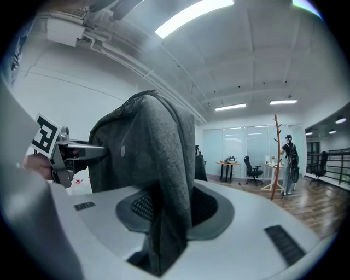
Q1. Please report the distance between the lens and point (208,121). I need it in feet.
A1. 13.5 feet.

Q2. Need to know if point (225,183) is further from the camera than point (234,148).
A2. No.

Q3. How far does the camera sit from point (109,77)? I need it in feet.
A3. 4.0 feet.

